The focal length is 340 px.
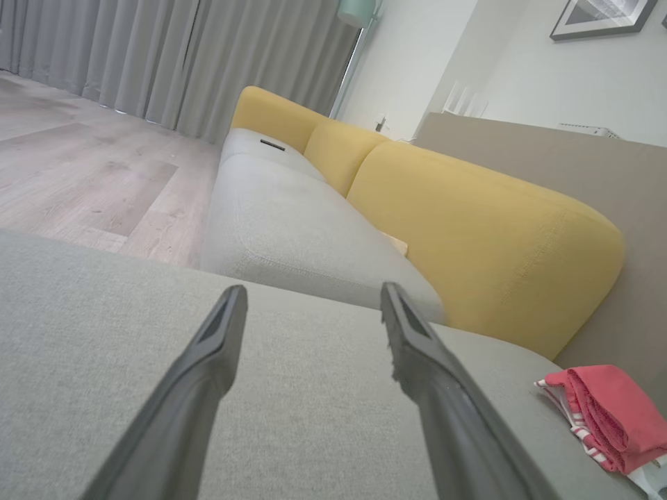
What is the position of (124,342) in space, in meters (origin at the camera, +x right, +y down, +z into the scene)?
(-0.173, 0.077, 0.264)

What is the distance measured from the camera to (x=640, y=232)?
2.781ft

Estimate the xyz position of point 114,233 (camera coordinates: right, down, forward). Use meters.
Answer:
(-0.762, -0.058, 1.126)

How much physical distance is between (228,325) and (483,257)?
2.860ft

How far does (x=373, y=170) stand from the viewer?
5.236 ft

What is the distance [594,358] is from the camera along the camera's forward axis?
2.789 feet

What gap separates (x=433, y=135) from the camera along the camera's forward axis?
6.010 feet

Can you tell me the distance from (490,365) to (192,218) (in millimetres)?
1388

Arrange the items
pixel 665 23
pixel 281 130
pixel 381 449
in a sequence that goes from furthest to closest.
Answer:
pixel 281 130, pixel 665 23, pixel 381 449

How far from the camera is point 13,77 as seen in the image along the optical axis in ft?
8.761

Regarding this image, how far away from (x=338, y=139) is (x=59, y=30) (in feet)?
9.286

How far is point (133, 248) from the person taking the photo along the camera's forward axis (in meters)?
1.095

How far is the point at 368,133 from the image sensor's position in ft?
6.321

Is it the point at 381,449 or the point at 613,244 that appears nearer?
the point at 381,449

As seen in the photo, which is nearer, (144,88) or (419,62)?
(419,62)

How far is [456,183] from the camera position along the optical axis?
106.2 centimetres

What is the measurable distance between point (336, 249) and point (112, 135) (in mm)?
2296

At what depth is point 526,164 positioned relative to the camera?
48.22 inches

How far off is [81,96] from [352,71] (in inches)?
102.30

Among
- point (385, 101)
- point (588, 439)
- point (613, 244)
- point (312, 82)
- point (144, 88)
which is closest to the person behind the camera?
point (588, 439)

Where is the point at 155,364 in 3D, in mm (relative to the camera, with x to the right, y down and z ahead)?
(-142, 91, 257)

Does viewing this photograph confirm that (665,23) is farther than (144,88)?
No

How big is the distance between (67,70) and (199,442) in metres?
4.108
